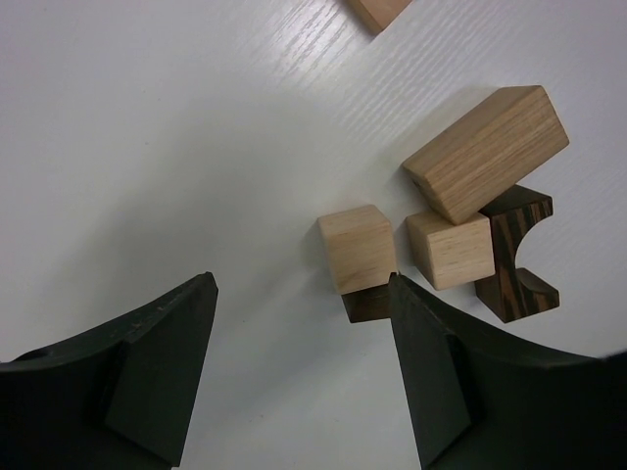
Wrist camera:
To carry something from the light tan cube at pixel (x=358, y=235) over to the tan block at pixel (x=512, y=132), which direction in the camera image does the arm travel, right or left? right
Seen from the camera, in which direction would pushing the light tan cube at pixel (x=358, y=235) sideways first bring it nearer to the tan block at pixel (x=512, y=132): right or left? right
